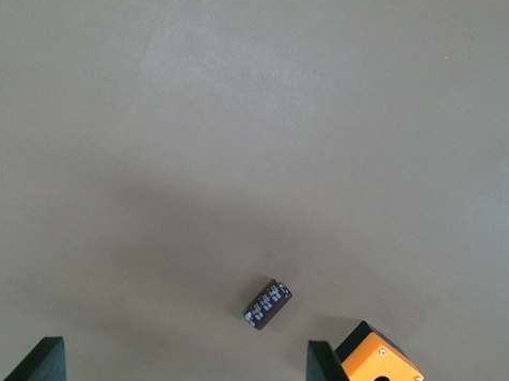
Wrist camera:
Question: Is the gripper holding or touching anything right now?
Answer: No, the gripper doesn't appear to be holding anything.

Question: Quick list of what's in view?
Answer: Small dark cylinder with pale markings, orange and black box-like object, dark gripper fingers, plain grey-beige surface

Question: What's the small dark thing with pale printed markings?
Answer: Looks like an electrolytic capacitor

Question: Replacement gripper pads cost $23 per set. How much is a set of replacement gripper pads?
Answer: $23

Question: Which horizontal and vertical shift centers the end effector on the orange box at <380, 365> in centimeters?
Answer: right by 20.8, down by 17.3

